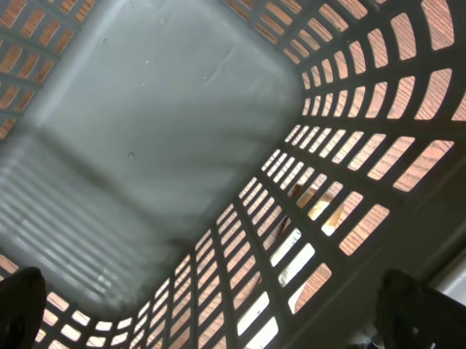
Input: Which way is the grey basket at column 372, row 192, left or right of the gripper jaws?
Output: Right
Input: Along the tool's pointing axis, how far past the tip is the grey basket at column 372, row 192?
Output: Roughly 6.3 centimetres
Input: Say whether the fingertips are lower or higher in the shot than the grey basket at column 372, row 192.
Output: Lower
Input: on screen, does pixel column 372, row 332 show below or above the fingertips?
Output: Below
